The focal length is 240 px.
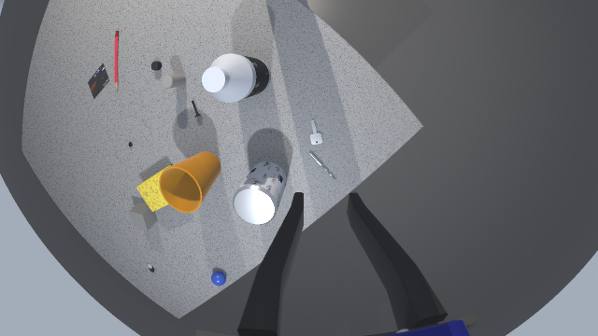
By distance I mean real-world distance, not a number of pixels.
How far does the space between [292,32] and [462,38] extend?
43.51 inches

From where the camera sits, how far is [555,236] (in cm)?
127.6

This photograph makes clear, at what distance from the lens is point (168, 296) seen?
700 mm

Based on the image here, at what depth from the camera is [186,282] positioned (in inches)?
25.25

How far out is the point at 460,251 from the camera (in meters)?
1.39

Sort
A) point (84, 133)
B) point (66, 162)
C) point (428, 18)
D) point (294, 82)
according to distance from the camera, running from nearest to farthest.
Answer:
point (294, 82)
point (84, 133)
point (66, 162)
point (428, 18)

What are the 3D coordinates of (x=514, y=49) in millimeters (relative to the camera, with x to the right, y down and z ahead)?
(1248, -690, 845)

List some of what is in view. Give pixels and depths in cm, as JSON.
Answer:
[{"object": "cup", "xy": [185, 186], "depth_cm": 42.7}, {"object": "key", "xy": [315, 135], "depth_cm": 42.1}, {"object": "can", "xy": [260, 193], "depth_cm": 35.4}, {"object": "bottle", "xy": [236, 77], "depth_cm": 26.8}, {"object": "sponge", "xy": [152, 191], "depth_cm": 46.8}, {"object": "cap", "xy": [156, 65], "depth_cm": 38.3}]

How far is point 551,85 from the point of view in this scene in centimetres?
85.7

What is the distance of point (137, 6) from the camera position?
0.34 meters

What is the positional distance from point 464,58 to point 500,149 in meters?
0.61

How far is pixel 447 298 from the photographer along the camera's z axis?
5.261 ft

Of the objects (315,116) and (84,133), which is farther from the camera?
(84,133)

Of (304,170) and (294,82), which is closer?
(294,82)

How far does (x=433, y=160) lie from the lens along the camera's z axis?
116.6cm

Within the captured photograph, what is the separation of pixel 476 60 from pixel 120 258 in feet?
6.12

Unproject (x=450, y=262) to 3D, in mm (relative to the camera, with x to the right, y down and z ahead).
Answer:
(1144, 714, 1438)

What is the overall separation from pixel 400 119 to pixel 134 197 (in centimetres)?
66.4
